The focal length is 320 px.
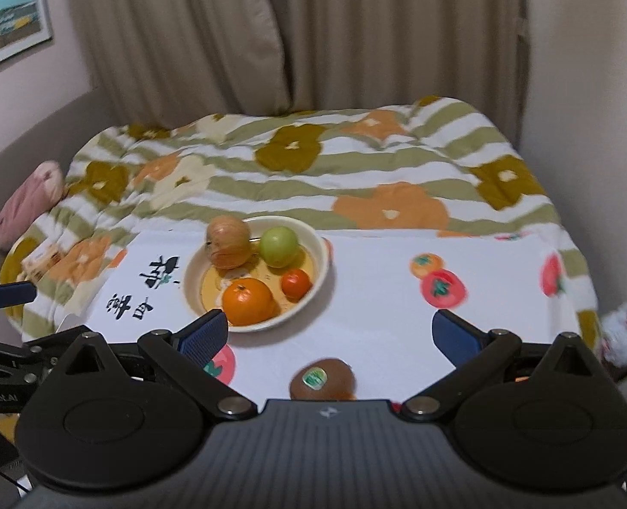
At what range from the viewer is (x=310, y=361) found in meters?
0.341

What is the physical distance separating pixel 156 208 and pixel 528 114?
152.3 cm

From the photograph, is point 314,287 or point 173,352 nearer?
point 173,352

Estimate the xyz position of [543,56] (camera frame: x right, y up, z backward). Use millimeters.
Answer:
(871, 745, -797)

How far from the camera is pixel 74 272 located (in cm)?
79.3

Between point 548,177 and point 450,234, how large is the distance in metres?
0.899

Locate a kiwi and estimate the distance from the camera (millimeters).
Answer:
[322,378], 286 millimeters

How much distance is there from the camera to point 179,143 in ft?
4.389

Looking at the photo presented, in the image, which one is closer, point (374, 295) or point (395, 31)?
point (374, 295)

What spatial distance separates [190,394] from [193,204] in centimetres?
95.9

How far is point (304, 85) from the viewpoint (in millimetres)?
1237

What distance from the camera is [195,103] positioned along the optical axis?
1407 millimetres

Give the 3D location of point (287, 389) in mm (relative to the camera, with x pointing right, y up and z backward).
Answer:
(-28, -145, -320)

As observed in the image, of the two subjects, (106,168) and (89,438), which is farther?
(106,168)

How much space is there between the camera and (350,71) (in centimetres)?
121.6

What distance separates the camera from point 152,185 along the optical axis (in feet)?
3.503

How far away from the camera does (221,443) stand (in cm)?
4.8

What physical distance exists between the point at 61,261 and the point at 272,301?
0.904m
